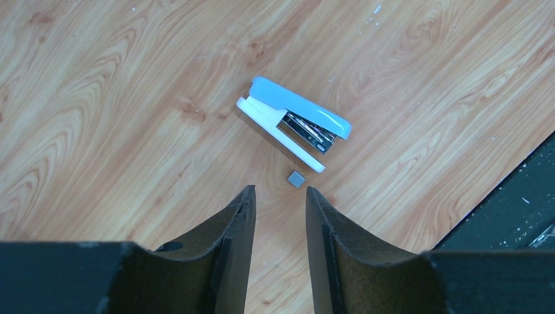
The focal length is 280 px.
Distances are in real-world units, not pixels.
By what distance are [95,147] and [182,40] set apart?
0.148 meters

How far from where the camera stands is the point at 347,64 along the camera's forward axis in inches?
11.06

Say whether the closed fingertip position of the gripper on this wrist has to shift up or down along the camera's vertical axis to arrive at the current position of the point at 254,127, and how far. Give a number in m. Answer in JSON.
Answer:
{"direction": "up", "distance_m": 0.050}

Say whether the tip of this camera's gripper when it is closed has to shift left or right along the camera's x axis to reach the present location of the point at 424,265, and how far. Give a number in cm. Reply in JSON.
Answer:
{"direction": "right", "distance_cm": 1.9}

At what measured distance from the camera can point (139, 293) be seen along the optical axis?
35 millimetres

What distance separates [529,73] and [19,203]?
0.552 m

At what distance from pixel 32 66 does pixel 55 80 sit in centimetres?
2.7

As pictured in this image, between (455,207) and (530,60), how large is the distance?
161mm

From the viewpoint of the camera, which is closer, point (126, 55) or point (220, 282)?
point (220, 282)

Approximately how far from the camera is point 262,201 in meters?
0.299

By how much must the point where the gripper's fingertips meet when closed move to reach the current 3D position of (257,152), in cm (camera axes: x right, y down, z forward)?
(-2.5, -2.5, 14.5)

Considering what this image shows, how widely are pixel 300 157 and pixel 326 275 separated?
18.4 cm

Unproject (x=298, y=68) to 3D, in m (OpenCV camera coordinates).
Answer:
(0.015, -0.092, 0.283)

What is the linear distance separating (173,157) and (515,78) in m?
0.354

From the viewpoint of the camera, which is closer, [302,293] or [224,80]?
[224,80]

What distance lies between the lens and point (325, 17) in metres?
0.277

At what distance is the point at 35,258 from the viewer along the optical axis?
33 mm

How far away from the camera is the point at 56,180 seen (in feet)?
1.005

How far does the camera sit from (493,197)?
287mm

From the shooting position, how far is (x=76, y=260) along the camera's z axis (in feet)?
0.109

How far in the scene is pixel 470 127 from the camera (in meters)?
0.282

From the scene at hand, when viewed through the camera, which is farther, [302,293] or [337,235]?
[302,293]

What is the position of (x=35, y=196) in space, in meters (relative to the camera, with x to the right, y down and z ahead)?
(-0.274, 0.041, 0.309)

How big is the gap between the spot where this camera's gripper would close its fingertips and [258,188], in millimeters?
151

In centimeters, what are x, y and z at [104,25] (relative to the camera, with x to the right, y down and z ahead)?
(-18.3, -13.7, 28.7)
